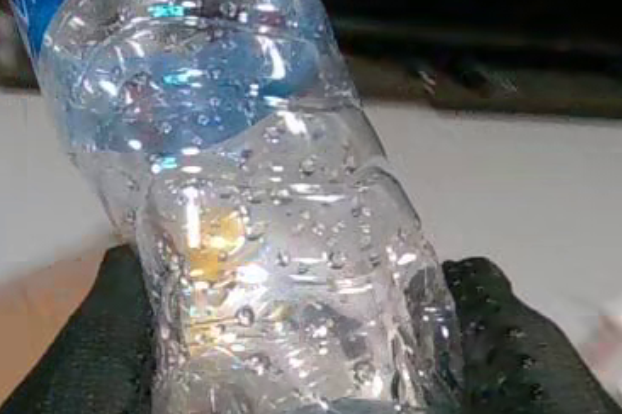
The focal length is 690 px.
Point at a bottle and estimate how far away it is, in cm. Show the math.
Location: (194, 77)
Opposite edges: (81, 169), (353, 87)
Size in pixels = √((353 - 81)² + (169 - 87)²) = 284 px
Physical size ≈ 4.6 cm
Distance from the camera = focal length × physical size / size in pixels = 690 × 4.6 / 284 = 11.2 cm
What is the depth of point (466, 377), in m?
0.08
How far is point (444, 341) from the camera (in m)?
0.08
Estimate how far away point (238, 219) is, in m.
0.09
